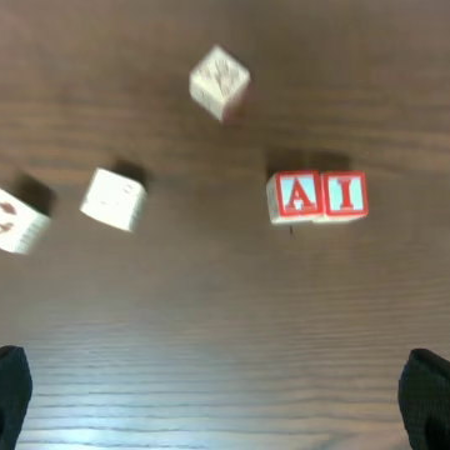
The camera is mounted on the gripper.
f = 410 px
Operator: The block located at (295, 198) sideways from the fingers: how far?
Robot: right by 5.5 centimeters
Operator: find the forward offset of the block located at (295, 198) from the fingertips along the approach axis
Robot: 17.5 centimeters
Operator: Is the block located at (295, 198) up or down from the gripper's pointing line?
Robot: down
